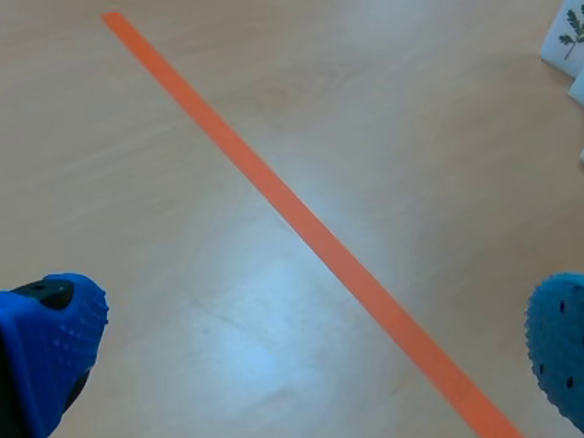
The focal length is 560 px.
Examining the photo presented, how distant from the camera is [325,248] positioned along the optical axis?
0.375 meters

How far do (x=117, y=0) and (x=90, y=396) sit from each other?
40.8 cm

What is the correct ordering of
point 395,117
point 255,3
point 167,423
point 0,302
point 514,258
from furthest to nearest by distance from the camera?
point 255,3
point 395,117
point 514,258
point 167,423
point 0,302

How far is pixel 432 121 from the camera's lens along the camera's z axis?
18.37 inches

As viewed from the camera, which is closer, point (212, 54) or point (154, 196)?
point (154, 196)

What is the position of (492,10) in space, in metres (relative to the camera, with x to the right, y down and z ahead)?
(0.199, -0.207, 0.584)

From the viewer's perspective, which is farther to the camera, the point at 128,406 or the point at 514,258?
the point at 514,258

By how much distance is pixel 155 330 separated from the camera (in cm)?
32.8

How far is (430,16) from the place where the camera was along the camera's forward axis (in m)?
0.569

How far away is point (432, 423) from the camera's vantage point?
0.300 m

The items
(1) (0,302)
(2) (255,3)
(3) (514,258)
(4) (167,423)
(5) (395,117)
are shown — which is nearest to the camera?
(1) (0,302)

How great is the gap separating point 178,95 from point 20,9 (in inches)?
8.06

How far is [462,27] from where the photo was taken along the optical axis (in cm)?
55.9

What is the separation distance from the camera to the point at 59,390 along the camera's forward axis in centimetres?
9.4

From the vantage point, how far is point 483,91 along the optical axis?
1.629 feet

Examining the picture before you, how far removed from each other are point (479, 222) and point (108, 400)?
10.67 inches

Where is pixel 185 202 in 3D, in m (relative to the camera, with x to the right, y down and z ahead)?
(-0.075, -0.011, 0.395)

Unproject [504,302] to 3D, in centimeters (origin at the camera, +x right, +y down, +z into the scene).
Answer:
(13.5, 5.3, 35.5)

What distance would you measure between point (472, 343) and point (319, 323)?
0.092 meters

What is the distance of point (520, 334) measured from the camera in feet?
1.114

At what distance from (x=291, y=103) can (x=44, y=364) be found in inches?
15.81

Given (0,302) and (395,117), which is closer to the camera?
(0,302)
